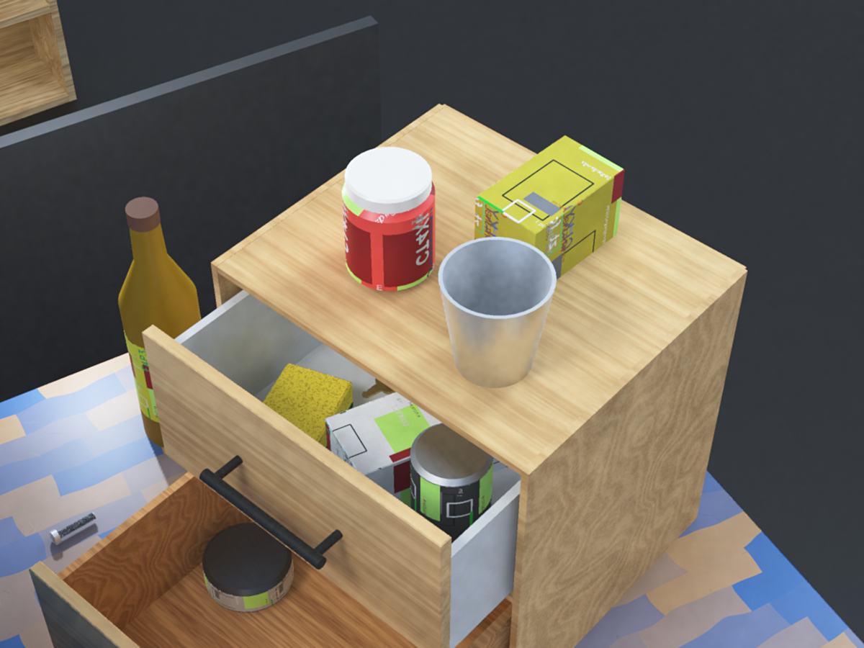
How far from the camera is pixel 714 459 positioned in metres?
2.61

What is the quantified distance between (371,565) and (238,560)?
0.921 ft

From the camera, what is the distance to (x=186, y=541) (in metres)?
1.44

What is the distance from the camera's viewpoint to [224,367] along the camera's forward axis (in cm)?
134.3

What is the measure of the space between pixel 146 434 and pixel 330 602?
0.30 meters

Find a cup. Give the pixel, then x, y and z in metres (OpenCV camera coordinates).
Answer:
[495,291], at (0.050, -0.025, 1.205)

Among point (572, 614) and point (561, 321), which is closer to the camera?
point (561, 321)

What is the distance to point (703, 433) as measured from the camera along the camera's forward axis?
1.41 meters

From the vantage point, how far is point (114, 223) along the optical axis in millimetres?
1906

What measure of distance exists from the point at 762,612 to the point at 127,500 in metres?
0.64

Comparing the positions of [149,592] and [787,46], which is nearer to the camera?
[149,592]

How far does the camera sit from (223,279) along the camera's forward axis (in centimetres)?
130.2

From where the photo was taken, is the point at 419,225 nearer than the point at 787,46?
Yes

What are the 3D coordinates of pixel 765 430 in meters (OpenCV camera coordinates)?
(0.582, 0.186, 2.659)

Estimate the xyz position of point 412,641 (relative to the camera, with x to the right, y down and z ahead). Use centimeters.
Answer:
(-1.6, 25.4, 121.7)

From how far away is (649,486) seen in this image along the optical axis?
4.461 feet

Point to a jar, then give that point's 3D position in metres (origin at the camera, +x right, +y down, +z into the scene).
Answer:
(389, 219), at (-0.034, -0.083, 1.203)

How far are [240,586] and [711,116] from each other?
2.14 meters

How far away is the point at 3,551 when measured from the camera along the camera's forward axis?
1.50 m
